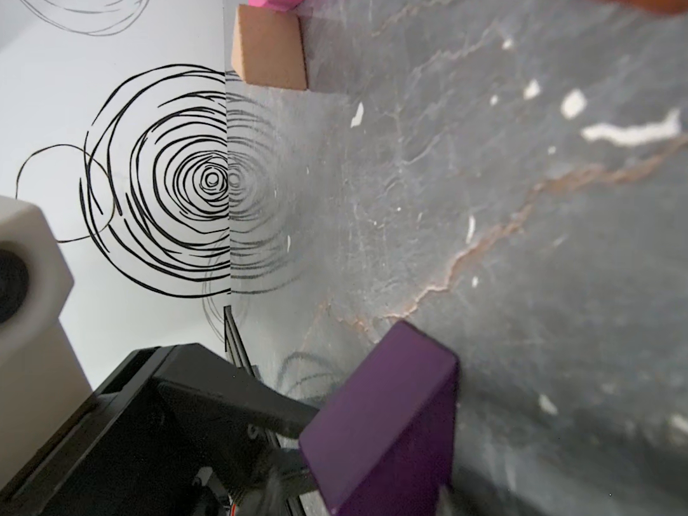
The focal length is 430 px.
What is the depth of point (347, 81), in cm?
15.0
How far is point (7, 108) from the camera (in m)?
0.54
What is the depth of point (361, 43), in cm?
13.7
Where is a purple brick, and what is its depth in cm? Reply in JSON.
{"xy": [377, 446], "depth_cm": 9.3}
